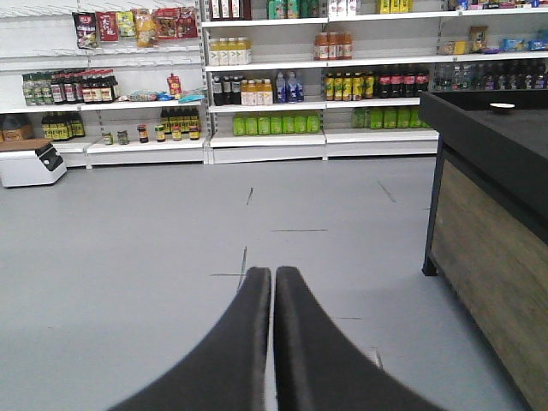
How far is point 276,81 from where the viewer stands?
10.929 feet

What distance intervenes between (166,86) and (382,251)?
2406 mm

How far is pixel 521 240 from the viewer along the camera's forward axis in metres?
1.074

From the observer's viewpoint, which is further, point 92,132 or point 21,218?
point 92,132

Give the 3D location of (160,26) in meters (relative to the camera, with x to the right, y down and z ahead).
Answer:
(-0.858, -1.311, 3.333)

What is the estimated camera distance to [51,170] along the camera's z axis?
308.3 cm

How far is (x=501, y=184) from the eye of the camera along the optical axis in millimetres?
1054

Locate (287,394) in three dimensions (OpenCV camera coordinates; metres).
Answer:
(0.003, 0.038, 0.080)

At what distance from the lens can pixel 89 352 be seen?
1.475 meters

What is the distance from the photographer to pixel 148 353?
1.461 metres

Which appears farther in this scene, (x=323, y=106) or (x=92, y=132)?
(x=92, y=132)

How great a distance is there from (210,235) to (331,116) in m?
1.853

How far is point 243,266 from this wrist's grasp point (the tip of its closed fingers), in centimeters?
184.4

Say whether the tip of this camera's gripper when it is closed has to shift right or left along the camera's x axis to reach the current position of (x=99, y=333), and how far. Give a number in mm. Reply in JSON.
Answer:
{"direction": "left", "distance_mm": 622}

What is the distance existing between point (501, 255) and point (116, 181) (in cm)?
259.3

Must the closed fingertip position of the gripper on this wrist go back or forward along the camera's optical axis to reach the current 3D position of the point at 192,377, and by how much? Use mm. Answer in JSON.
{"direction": "back", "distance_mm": 54}

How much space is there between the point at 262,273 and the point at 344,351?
40mm

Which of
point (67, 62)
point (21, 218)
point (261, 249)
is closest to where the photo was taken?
point (261, 249)

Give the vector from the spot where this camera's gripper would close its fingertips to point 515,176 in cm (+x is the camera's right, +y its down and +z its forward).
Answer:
(56.1, -6.9, 85.9)

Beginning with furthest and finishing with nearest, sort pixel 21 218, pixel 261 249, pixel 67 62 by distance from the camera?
pixel 67 62 > pixel 21 218 > pixel 261 249

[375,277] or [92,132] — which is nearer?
[375,277]

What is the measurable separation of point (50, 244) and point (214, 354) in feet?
8.000

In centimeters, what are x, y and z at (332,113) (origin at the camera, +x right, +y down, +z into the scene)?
(52.8, -68.6, 361.6)

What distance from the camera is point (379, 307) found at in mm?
1626

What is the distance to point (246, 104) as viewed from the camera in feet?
10.793

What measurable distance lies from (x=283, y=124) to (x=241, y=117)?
1.136ft

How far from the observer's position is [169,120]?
138.07 inches
